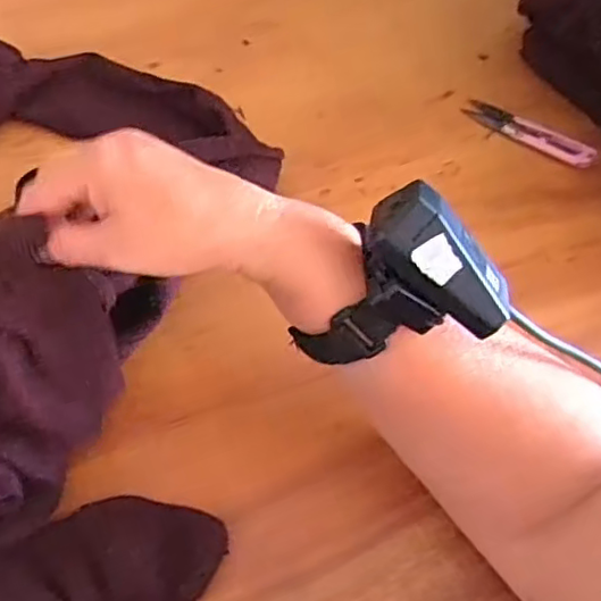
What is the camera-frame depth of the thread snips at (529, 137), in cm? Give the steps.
Opposite edges: (467, 107), (593, 162)
Physical size across the view ≈ 9.7 cm
Apparent size = √((593 - 467)² + (162 - 107)²) = 137 px
Focal length ≈ 700 px
Distance from the camera = focal length × physical size / apparent size = 700 × 9.7 / 137 = 49.6 cm
